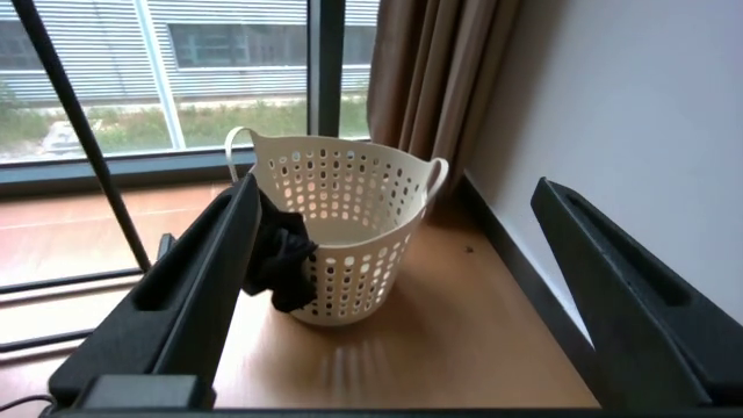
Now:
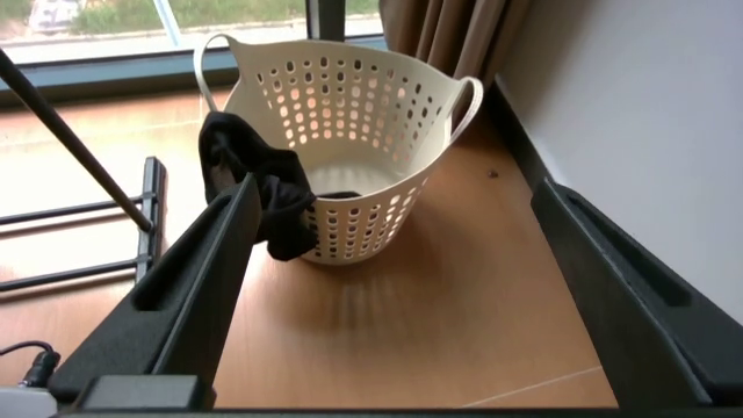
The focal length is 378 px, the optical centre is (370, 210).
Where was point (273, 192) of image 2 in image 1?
[283, 240]
